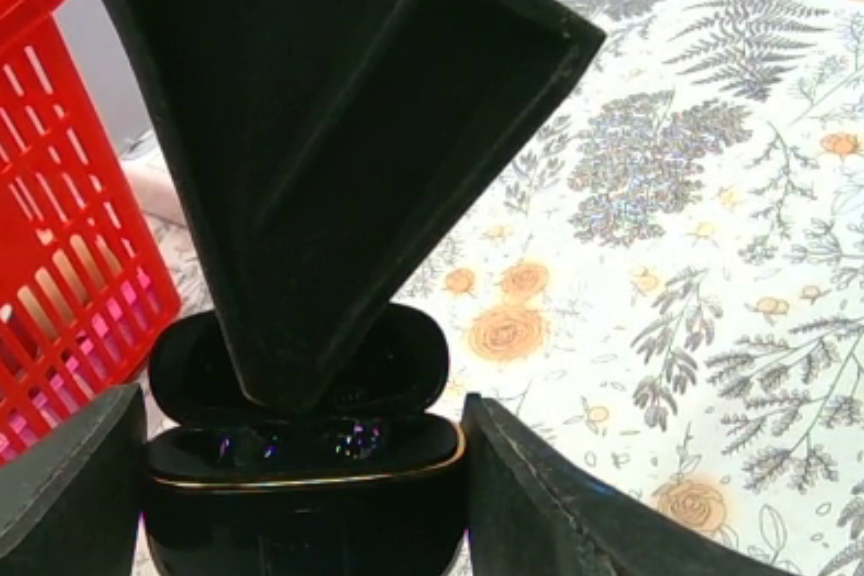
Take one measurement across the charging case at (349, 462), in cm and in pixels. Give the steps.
Real size ≈ 5.0 cm
Endpoints: (144, 470), (463, 458)
Size in pixels = sqrt((463 - 144)^2 + (470 - 458)^2) = 319 px
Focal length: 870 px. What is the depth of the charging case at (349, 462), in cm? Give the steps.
Distance = focal length * real size / size in pixels = 870 * 5.0 / 319 = 13.6 cm
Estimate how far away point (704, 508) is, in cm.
35.2
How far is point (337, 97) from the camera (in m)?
0.115
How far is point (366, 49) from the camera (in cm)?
11.2
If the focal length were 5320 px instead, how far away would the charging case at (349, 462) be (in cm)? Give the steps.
Distance = focal length * real size / size in pixels = 5320 * 5.0 / 319 = 83.4 cm
